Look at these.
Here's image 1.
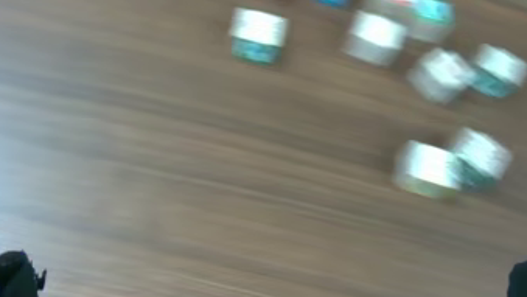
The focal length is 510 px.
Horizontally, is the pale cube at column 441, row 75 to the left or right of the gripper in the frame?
Right.
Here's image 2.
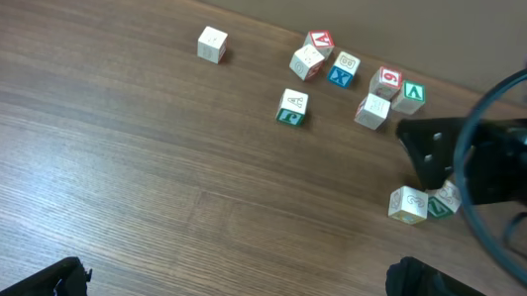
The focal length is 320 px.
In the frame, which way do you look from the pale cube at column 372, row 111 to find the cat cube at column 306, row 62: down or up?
Up.
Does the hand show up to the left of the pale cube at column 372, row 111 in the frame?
Yes.
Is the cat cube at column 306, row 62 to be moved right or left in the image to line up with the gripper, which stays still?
Left.
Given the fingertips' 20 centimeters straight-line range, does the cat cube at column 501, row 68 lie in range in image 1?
No.
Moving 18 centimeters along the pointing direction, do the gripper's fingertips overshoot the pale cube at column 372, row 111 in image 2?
No.
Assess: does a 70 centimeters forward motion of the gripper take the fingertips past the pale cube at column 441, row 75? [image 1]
Yes.
